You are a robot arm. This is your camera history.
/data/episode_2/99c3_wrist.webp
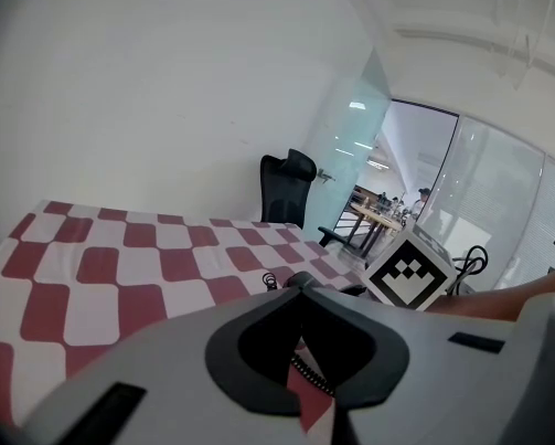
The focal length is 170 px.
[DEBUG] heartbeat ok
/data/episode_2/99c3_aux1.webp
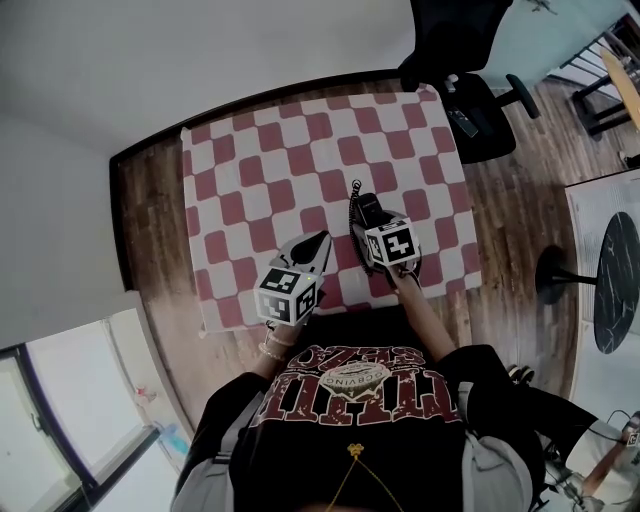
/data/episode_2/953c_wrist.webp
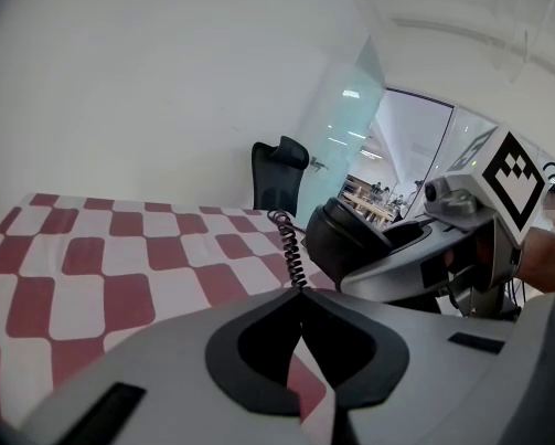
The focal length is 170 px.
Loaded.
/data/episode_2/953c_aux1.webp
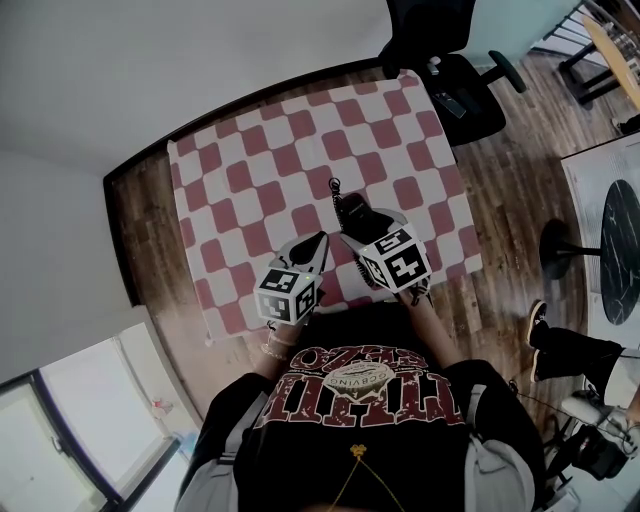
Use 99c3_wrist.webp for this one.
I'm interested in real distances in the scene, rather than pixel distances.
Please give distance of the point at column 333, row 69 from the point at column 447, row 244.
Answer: Just about 2037 mm.
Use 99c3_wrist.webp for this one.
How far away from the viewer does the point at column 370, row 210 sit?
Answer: Depth: 2651 mm.
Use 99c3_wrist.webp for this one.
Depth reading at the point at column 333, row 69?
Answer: About 947 mm.
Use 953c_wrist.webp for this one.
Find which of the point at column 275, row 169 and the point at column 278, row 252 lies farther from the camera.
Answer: the point at column 275, row 169
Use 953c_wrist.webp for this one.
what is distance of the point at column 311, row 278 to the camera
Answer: The camera is 361 mm from the point at column 311, row 278.
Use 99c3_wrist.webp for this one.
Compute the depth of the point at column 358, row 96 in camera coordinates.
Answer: It's roughly 1190 mm from the lens.
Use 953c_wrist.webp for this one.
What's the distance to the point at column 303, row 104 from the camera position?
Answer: That's 1061 mm.
